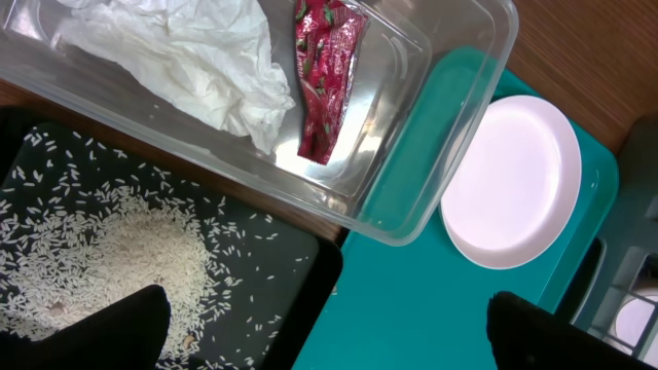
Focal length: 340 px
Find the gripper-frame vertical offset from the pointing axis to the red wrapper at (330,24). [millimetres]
It's 71 millimetres up.
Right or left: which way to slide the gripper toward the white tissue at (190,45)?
It's left for the white tissue at (190,45).
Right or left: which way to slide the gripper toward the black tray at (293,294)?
It's left for the black tray at (293,294).
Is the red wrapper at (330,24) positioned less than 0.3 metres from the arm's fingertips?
yep
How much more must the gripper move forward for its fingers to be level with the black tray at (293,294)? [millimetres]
173 millimetres along the approach axis.
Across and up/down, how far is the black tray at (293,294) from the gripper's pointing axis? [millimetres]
The gripper should go 35 millimetres left and 164 millimetres down.
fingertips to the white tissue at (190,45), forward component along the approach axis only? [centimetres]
18.0 centimetres.
